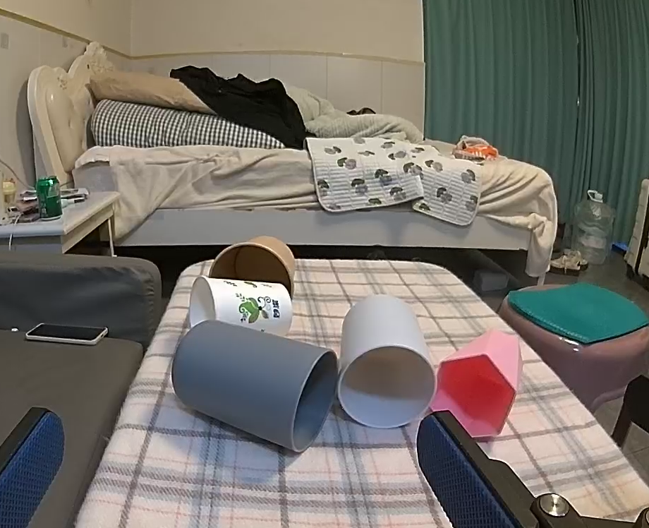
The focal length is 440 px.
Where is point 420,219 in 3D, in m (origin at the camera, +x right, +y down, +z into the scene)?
(0.371, -0.168, 1.631)

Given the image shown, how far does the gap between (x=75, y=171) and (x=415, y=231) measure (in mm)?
1310

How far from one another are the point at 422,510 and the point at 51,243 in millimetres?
1032

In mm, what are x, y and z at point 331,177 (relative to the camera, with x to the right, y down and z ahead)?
(32, -309, 1544)

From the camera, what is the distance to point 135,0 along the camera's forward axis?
8.164 ft

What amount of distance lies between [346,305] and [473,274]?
5.455 ft

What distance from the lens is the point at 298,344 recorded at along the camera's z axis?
27.9 centimetres

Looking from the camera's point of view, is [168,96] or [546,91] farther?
[546,91]

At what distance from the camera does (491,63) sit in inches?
118.99

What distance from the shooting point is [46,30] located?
134.3 cm

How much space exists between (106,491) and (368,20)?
10.693ft

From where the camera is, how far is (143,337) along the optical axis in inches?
31.48

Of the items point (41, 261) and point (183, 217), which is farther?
point (183, 217)

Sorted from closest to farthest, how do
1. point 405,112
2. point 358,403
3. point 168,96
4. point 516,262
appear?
point 358,403 < point 168,96 < point 516,262 < point 405,112

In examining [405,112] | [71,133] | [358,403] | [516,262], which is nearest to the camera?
[358,403]

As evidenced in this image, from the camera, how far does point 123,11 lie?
7.701ft

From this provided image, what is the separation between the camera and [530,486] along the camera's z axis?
246 millimetres

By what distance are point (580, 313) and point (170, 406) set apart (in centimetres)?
64.7

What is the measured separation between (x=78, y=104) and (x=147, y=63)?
138.7 centimetres

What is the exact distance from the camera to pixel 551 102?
3183mm

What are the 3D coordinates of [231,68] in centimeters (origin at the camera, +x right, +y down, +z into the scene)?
(-59.5, -137.4, 277.9)

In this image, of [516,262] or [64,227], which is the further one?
[516,262]

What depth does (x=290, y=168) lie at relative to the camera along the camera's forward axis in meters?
1.540
